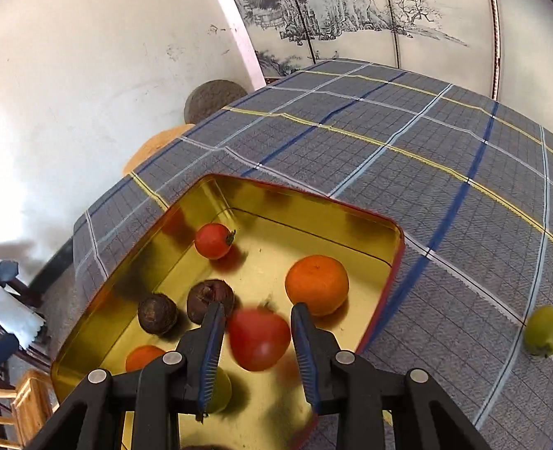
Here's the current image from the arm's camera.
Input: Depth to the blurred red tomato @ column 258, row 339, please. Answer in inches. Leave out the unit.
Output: 4.0
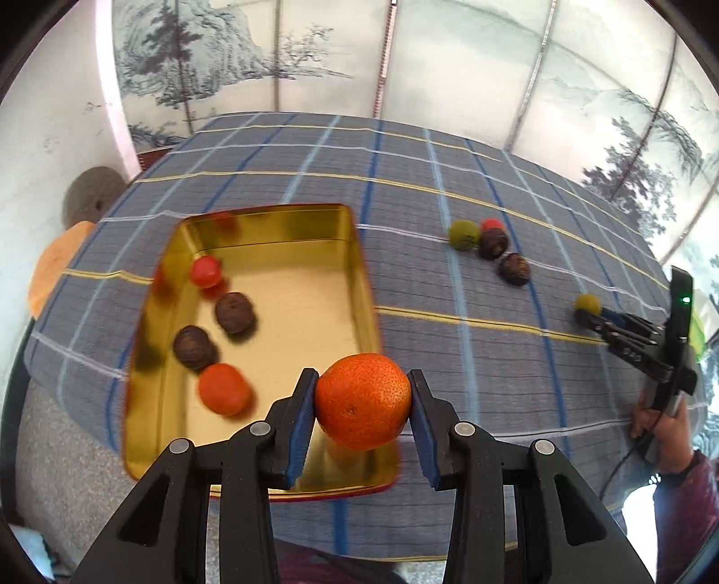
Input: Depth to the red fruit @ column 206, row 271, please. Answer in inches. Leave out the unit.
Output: 8.7
